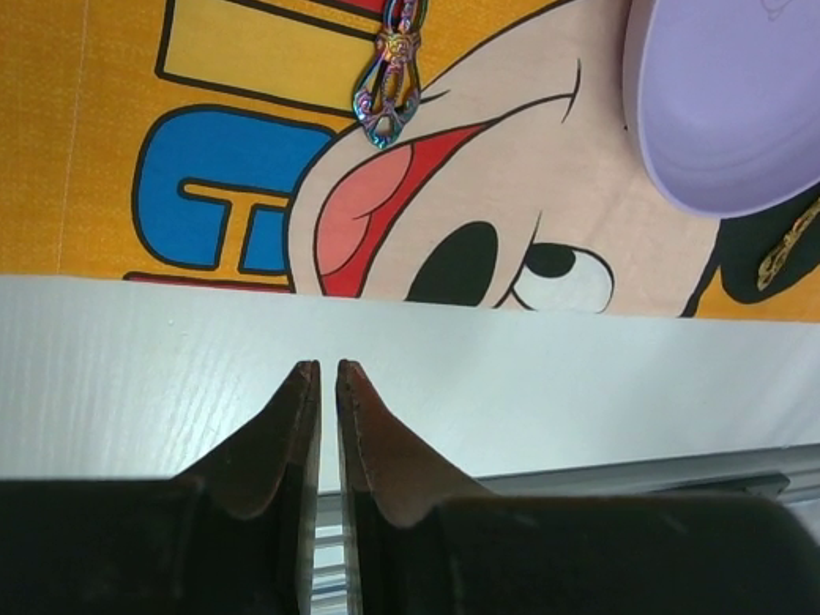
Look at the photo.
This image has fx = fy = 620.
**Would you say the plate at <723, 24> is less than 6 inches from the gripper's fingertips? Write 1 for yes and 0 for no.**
0

